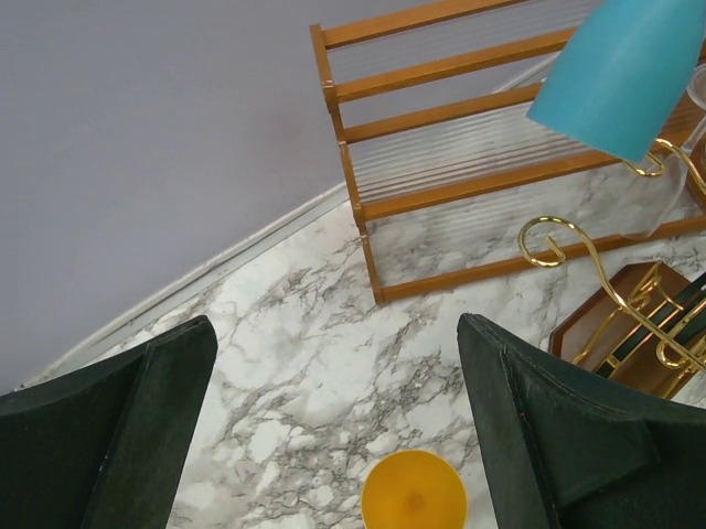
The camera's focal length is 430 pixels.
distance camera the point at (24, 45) Around 0.372 meters
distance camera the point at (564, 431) Around 0.076 meters
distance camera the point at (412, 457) Around 0.362 meters
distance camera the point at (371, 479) Around 0.357 meters
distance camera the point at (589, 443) Around 0.068 meters
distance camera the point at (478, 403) Around 0.128 meters
